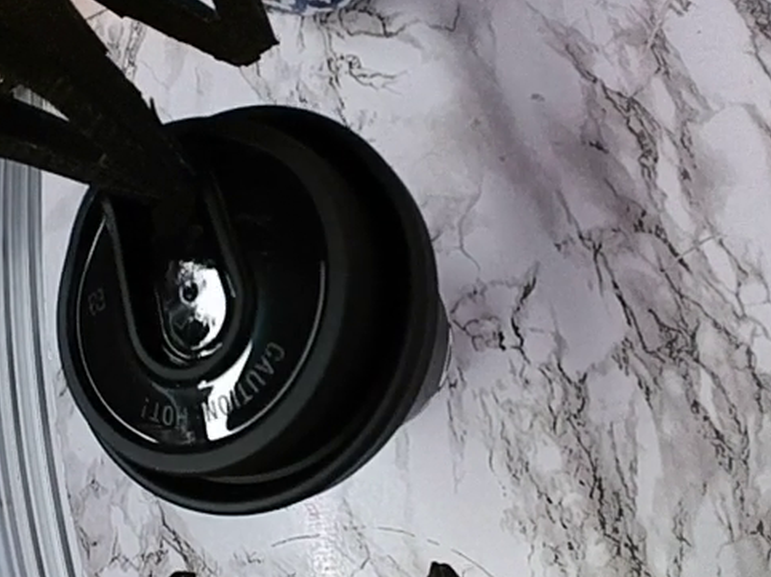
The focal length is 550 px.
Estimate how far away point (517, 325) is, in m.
0.192
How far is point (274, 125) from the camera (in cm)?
10.7
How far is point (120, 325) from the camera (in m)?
0.108
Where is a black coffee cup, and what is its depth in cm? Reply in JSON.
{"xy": [251, 346], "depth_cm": 9.5}
